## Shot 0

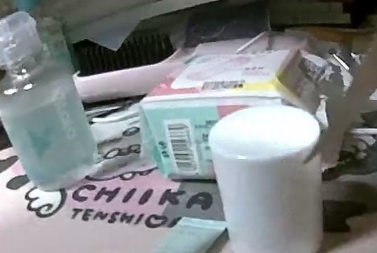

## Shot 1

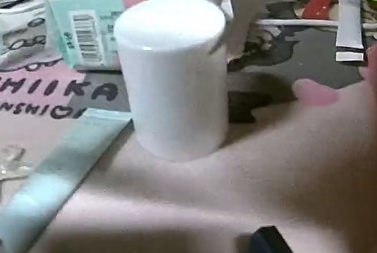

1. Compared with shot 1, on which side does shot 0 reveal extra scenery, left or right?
Left
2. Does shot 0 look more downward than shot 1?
No
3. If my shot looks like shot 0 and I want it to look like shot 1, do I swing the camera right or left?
Right
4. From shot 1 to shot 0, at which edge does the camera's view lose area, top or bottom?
Bottom
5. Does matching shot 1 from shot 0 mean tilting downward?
Yes
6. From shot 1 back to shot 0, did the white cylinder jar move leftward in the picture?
No
